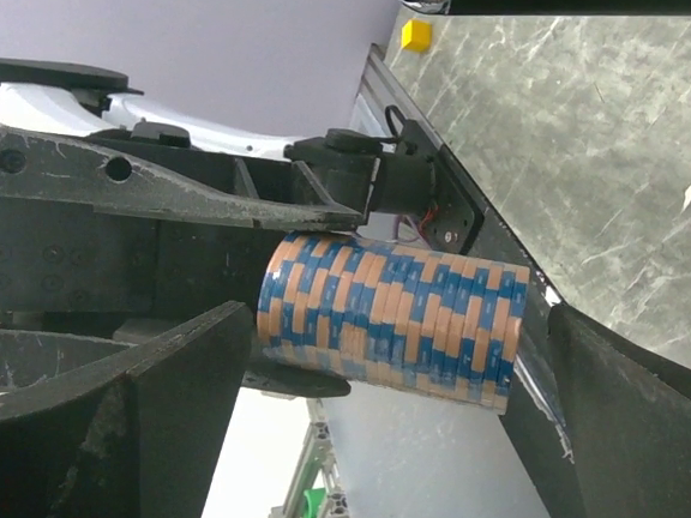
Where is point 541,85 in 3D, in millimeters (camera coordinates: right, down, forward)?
(154, -137, 390)

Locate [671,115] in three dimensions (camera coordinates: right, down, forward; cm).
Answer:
(19.0, -8.4, 27.9)

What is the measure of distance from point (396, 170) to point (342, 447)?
0.45m

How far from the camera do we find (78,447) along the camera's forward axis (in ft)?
0.26

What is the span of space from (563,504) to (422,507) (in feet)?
0.72

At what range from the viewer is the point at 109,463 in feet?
0.28

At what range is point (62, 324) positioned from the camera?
0.20 metres

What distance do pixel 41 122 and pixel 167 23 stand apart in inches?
11.96

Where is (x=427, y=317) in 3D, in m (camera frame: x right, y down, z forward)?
(0.020, 0.014, 0.126)

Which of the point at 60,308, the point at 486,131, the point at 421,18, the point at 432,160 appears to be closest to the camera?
the point at 60,308

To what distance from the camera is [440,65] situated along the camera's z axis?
549 millimetres

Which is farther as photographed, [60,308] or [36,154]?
[60,308]

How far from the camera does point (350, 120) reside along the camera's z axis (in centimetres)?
79.6

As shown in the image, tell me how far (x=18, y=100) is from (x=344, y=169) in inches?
10.30

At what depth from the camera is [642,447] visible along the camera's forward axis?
0.08 m

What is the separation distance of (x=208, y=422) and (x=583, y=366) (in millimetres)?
85

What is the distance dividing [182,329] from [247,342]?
0.093ft

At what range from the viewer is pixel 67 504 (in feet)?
0.26

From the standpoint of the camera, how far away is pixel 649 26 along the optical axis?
29.4 centimetres

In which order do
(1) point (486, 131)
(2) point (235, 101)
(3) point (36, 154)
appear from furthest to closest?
(2) point (235, 101), (1) point (486, 131), (3) point (36, 154)

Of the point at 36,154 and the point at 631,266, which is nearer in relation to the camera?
the point at 36,154

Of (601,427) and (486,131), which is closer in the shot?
(601,427)

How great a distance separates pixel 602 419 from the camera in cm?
9.7
